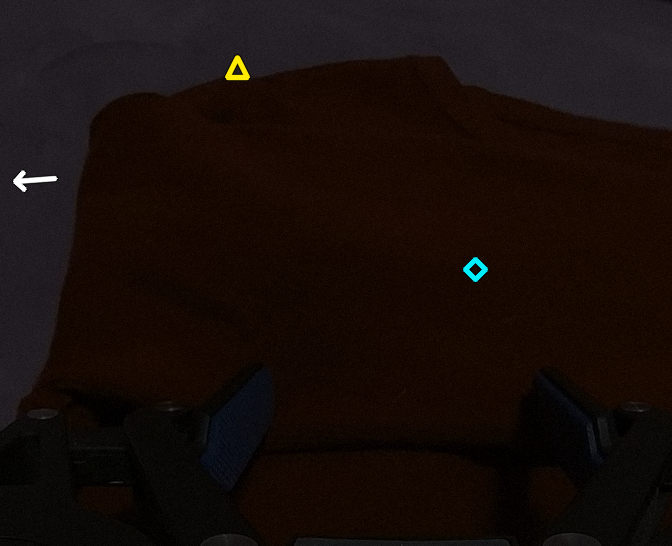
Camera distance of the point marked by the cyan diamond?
7.2 in

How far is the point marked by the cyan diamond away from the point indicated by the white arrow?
7.6 in

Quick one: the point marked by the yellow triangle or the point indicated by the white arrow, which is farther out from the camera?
The point marked by the yellow triangle

